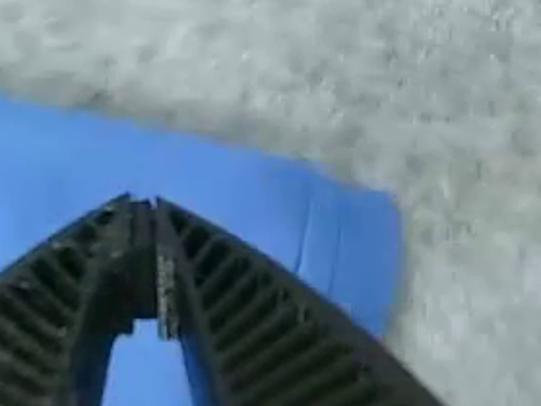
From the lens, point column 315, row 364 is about 10.0 cm away.
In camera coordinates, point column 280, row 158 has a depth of 18.3 cm.
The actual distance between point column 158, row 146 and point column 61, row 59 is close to 3.0 cm.
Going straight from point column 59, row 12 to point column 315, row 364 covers 11.5 cm.
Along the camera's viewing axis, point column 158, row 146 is 18.2 cm out.
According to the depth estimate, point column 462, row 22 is 19.8 cm from the camera.
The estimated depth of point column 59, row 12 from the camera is 18.5 cm.
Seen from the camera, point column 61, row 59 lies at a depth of 18.7 cm.
